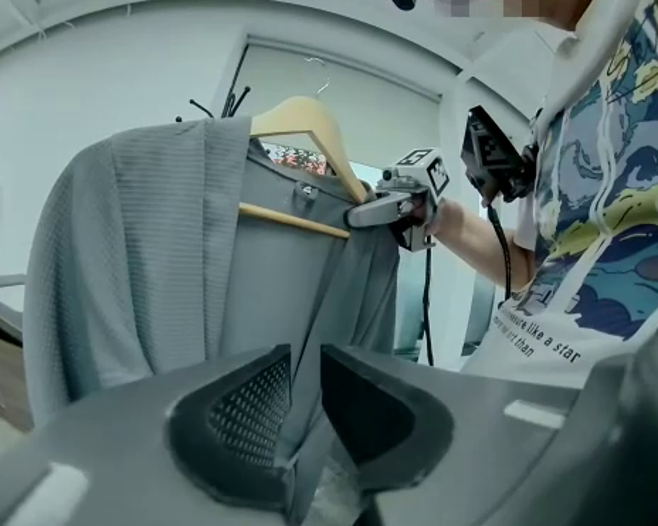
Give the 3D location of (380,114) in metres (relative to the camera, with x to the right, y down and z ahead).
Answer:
(0.372, -1.001, 1.250)

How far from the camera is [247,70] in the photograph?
1.003 m

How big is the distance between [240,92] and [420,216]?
4.496ft

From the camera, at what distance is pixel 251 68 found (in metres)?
1.009

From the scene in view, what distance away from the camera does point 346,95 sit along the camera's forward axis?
117.9 centimetres

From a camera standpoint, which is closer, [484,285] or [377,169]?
[377,169]

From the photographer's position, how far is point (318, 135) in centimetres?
23.2

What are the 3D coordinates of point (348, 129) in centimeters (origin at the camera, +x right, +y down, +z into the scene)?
(13.4, -82.9, 119.4)

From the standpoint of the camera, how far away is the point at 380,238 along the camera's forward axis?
32.4 centimetres

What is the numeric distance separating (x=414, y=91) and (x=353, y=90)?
1.754 ft

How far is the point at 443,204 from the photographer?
33.2 centimetres

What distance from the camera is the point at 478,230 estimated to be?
0.362 meters

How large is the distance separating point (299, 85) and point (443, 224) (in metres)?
1.347

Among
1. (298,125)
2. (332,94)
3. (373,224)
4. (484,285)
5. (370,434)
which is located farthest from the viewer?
(484,285)

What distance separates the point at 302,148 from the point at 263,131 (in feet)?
3.556

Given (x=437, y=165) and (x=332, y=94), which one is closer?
(x=437, y=165)

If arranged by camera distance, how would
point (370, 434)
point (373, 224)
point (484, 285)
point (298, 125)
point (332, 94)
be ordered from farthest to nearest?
point (484, 285) > point (332, 94) > point (373, 224) > point (298, 125) > point (370, 434)

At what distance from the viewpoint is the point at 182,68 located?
76.6 cm

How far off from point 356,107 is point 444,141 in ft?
2.331

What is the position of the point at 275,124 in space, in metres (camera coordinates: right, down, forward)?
(-0.056, -0.152, 0.200)

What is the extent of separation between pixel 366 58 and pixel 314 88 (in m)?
0.494

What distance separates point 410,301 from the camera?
1615mm

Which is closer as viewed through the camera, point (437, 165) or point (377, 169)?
point (437, 165)
